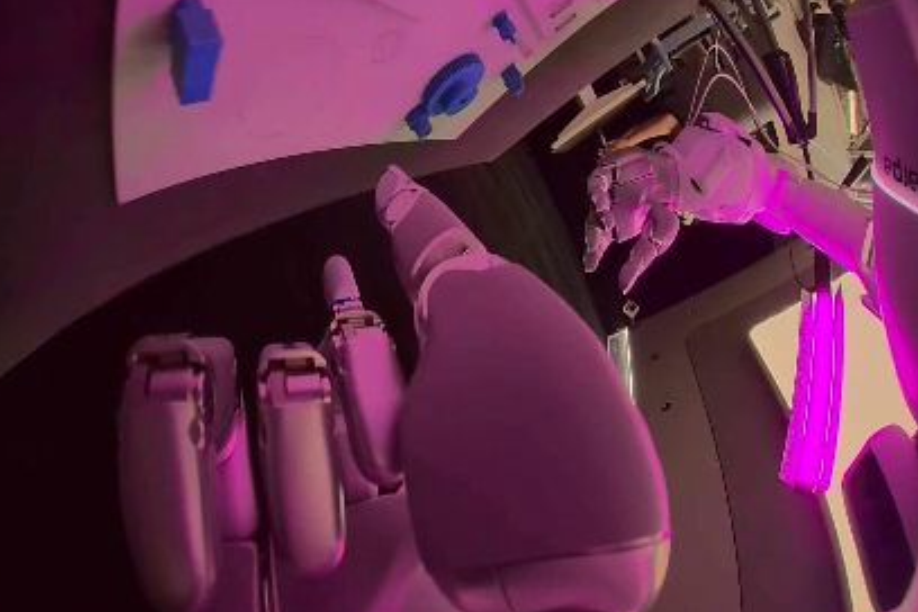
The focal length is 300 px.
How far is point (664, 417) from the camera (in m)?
1.69
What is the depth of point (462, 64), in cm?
21.0
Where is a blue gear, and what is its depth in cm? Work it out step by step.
Pixel: (455, 84)
Endpoints: (428, 113), (481, 61)
Apparent size = sqrt((481 - 428)^2 + (113 - 61)^2) = 74 px
Actual size: about 5.8 cm
Distance = focal length * actual size / apparent size = 300 * 5.8 / 74 = 23.5 cm
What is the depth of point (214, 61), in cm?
6.8
